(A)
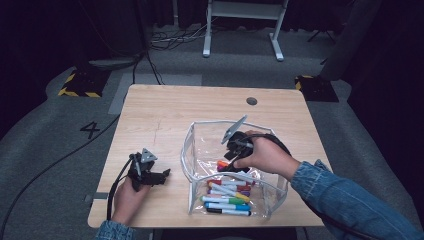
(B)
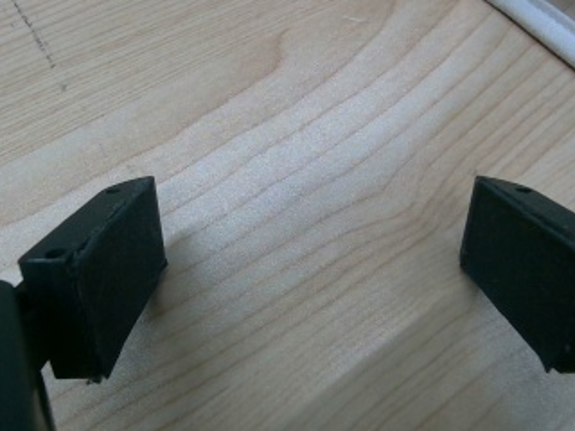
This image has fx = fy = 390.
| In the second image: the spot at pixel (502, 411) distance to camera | 8.8 centimeters |
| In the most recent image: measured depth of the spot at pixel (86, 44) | 13.2 centimeters |
